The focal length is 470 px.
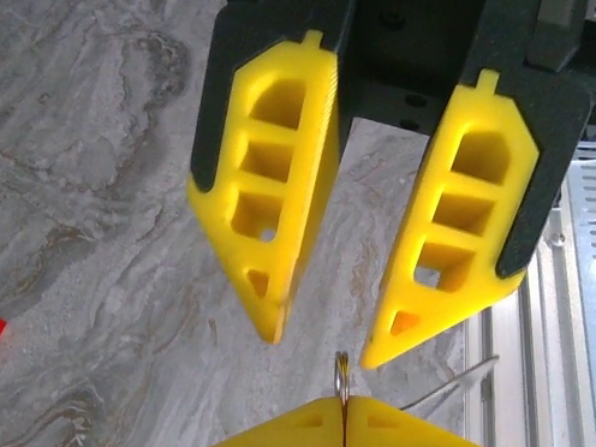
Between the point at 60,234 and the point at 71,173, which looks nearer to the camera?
the point at 60,234

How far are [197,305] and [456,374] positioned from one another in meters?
0.210

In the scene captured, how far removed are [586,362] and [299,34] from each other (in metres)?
0.340

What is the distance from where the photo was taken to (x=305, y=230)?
0.101 metres

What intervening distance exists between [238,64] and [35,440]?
371 mm

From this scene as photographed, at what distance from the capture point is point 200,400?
352mm

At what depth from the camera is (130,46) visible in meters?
0.550

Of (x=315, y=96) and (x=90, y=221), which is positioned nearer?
(x=315, y=96)

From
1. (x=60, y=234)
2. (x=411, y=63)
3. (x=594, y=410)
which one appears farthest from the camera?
(x=60, y=234)

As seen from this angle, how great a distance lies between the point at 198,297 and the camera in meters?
0.393

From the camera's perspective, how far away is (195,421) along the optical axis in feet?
1.134

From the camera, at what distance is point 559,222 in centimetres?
37.9

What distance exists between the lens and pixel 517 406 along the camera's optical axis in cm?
31.6

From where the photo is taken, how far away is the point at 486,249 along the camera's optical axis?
9.2cm

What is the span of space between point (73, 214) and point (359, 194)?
263 mm

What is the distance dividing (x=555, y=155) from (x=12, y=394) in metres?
0.422

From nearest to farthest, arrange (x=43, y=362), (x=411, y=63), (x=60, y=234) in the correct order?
1. (x=411, y=63)
2. (x=43, y=362)
3. (x=60, y=234)

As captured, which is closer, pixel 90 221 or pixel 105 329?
pixel 105 329

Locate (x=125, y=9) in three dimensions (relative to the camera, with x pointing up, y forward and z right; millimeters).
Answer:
(251, 583, -201)

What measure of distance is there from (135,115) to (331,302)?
28.5cm

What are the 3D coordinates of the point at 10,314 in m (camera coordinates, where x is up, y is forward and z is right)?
(-0.077, 0.409, -0.241)

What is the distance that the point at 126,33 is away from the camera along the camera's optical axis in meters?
0.562

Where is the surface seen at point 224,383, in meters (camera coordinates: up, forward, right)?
(-0.122, 0.356, -0.056)
